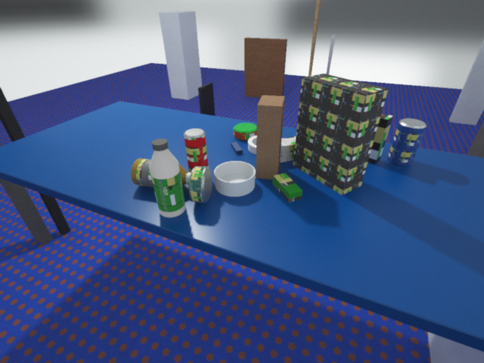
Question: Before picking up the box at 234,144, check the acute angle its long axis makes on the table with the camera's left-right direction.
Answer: 72 deg

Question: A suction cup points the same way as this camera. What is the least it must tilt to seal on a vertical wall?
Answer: 34 deg

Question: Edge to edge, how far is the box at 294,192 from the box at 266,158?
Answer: 11 millimeters

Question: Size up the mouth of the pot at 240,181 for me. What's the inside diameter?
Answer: 101 millimeters

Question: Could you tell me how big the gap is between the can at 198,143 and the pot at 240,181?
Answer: 26 millimeters

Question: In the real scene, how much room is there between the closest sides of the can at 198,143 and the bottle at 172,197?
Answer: 85 millimeters

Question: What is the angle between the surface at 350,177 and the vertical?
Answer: 1 deg

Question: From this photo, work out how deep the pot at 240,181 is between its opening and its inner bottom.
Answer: 39 millimeters

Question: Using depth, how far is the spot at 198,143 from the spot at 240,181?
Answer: 151 millimeters

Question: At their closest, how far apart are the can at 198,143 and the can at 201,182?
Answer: 27 millimeters

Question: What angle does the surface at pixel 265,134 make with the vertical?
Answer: 0 deg

